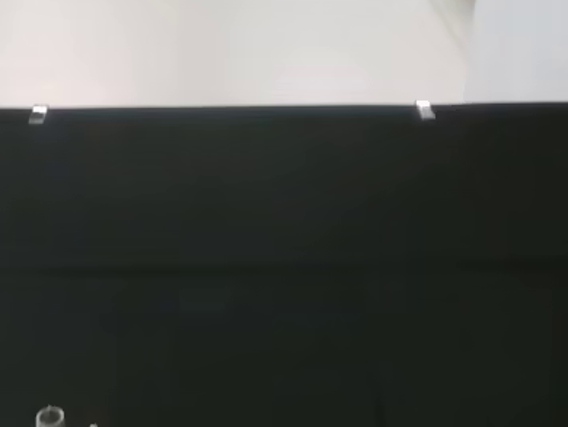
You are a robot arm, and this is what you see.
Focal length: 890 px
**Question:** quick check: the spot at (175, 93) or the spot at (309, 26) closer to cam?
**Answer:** the spot at (175, 93)

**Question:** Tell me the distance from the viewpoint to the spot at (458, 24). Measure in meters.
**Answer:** 3.10 m

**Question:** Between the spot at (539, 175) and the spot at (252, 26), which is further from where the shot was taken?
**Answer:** the spot at (252, 26)

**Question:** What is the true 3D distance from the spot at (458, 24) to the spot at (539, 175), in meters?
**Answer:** 2.15 m

